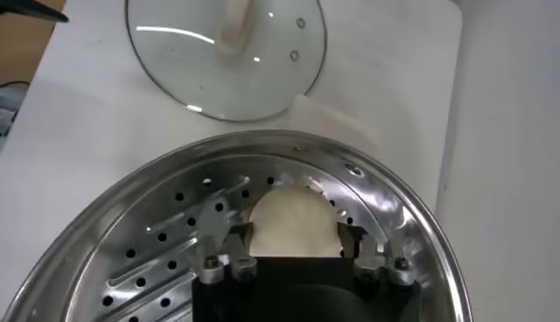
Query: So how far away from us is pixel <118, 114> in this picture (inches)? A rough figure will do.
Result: roughly 14 inches
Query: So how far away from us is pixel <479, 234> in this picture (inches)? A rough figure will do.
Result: roughly 16 inches
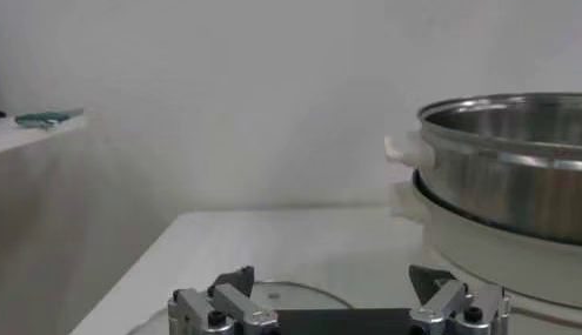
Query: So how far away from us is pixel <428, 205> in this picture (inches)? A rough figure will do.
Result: roughly 14 inches
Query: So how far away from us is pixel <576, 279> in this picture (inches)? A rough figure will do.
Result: roughly 11 inches
